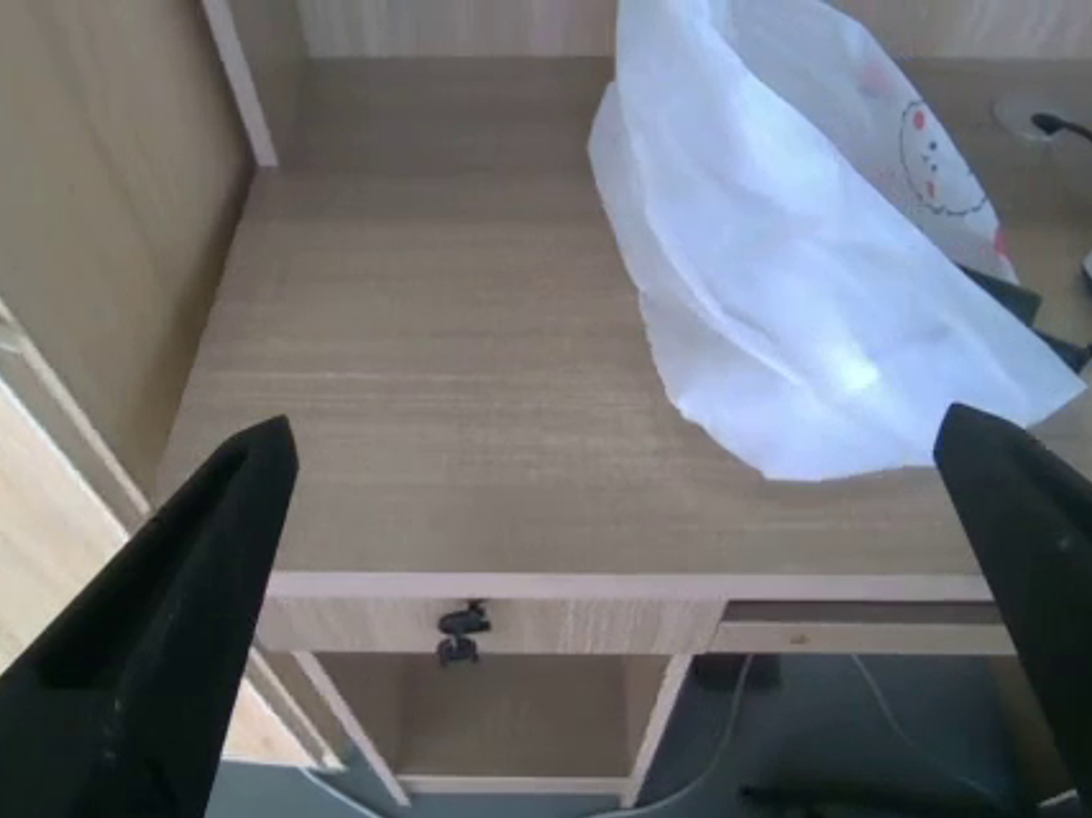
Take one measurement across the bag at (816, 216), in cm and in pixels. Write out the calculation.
Real size ~ 20.7 cm
Endpoints: (641, 307), (952, 147)
Apparent size = sqrt((952 - 641)**2 + (307 - 147)**2) = 350 px
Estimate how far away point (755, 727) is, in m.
1.08
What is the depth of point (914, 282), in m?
0.42
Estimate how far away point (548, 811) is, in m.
1.03
